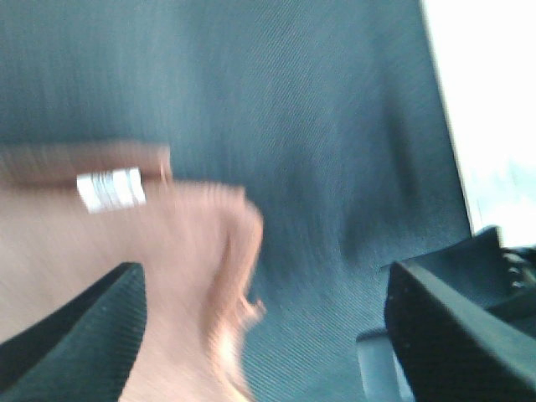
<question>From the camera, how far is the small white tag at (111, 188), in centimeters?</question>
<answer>20.7 centimeters</answer>
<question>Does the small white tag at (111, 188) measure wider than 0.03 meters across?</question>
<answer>no</answer>
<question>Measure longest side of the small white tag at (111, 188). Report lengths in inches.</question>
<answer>1.2 inches</answer>
